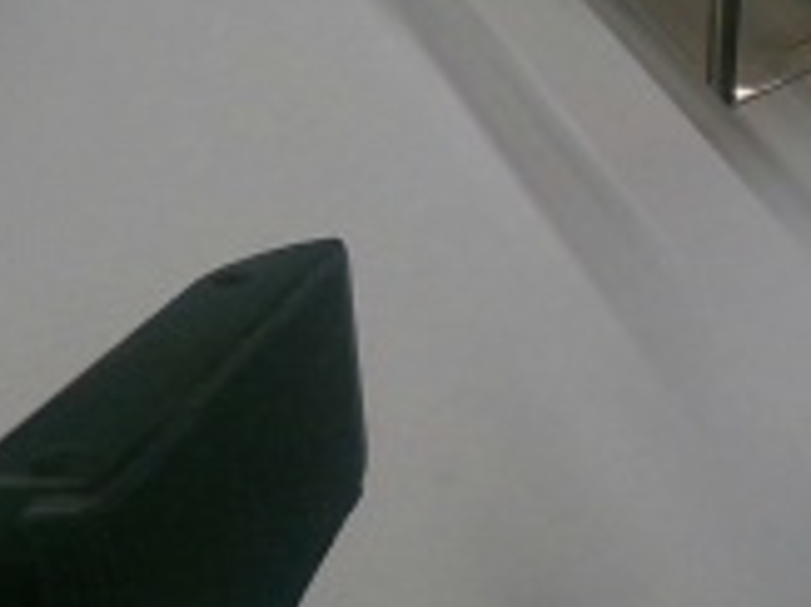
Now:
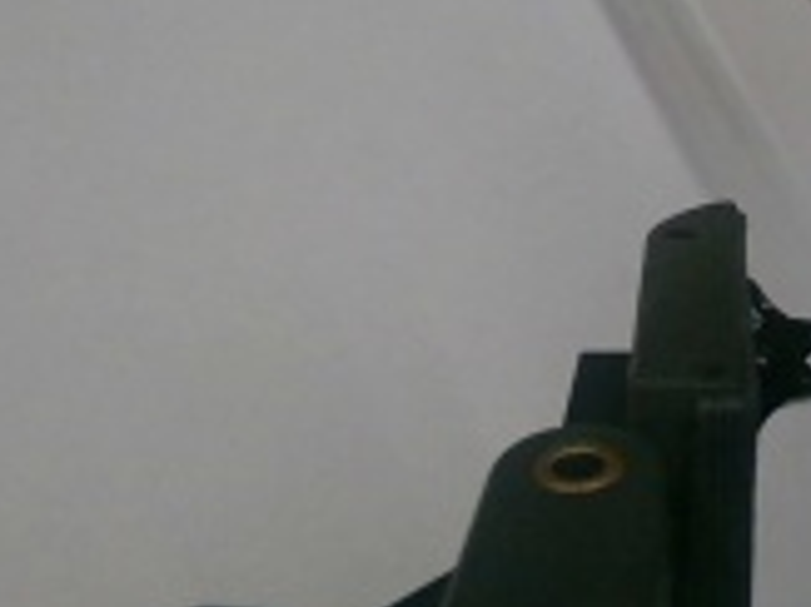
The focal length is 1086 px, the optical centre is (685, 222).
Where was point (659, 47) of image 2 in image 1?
[527, 143]
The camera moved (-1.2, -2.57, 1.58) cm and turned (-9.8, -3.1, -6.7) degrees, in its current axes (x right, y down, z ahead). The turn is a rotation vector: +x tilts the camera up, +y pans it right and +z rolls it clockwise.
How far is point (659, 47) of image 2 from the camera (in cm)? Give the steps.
Same point in image 1: (527, 143)
Lens distortion: small
Corrected for the turn = (527, 143) rotated by (9.8, 3.1, 6.7) degrees = (604, -62)
Disparity in y = -62 - 47 = -109 px
Pixels from centre = -62 - 222 = -284 px
Depth = (focal length · move down - pixels from centre · move ahead) / disparity = (1086 · (-2.57) - (-284) · 1.58) / (-109) = (-2791.02 - (-448.72)) / (-109) = -2342.3 / (-109) = 21.5 cm
